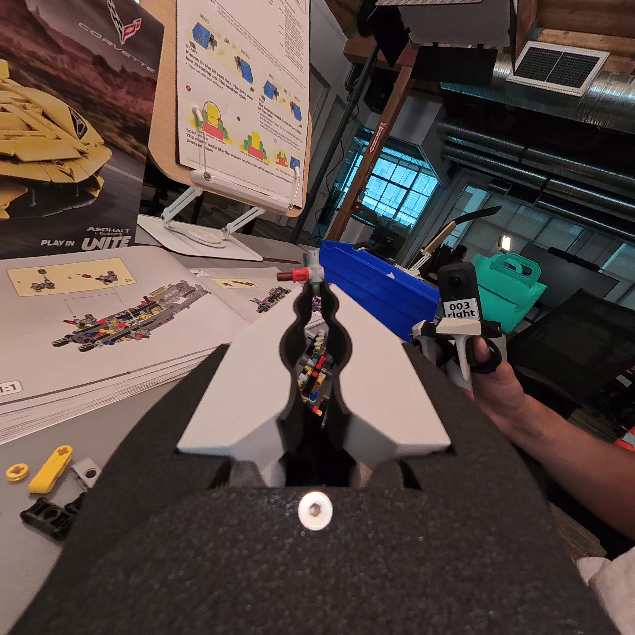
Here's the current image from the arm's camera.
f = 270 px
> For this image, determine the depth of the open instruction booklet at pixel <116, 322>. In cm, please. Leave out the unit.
26.0
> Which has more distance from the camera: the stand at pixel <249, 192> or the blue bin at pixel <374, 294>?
blue bin
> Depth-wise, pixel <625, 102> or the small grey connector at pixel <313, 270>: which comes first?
small grey connector at pixel <313, 270>
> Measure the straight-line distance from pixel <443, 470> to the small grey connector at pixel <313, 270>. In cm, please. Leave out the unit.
10.3
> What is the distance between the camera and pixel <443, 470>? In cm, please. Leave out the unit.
5.9
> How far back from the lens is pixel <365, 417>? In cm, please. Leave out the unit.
7.0
